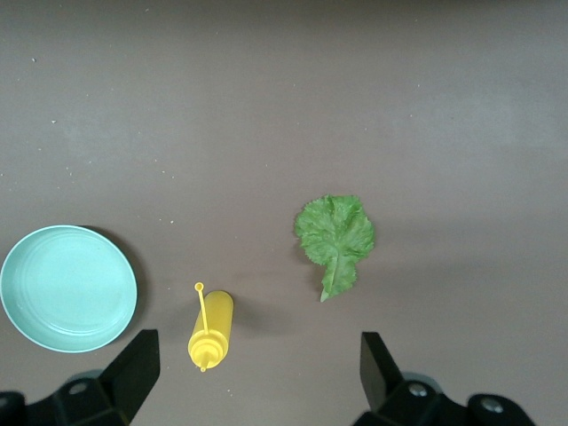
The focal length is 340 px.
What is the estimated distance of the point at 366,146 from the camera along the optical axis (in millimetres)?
525

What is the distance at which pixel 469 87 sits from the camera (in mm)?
520

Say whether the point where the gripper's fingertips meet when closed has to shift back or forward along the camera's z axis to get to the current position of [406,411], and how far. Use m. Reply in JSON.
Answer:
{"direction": "back", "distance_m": 0.069}

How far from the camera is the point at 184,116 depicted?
1.663 ft

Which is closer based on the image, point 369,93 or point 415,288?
point 369,93

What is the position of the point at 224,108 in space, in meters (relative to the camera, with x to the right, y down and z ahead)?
(-0.091, -0.157, 0.508)

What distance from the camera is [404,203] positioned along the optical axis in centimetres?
54.0

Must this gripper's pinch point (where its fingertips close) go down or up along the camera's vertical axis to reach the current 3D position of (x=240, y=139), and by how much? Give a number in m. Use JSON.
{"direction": "up", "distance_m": 0.172}

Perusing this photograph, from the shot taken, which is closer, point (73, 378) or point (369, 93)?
point (369, 93)

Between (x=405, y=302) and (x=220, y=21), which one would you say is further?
(x=405, y=302)

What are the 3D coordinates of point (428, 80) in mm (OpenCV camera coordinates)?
(215, -203, 516)

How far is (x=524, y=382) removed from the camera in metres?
0.59

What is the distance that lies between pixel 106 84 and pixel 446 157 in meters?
0.52

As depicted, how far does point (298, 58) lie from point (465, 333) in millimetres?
520

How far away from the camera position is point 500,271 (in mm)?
562

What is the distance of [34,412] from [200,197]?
43.5cm

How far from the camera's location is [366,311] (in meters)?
0.56

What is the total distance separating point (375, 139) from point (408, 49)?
5.55 inches

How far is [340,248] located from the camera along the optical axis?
0.53 meters

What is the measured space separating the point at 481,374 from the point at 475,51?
529 mm

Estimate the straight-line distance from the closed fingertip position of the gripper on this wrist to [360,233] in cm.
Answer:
38.8

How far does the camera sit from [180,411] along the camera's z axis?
573 mm

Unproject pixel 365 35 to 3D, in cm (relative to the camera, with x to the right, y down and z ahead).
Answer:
(11.7, -26.3, 50.3)

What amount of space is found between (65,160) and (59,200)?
6.1cm

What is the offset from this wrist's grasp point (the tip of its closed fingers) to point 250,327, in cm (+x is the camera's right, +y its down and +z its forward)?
(-4.7, 12.3, 39.3)
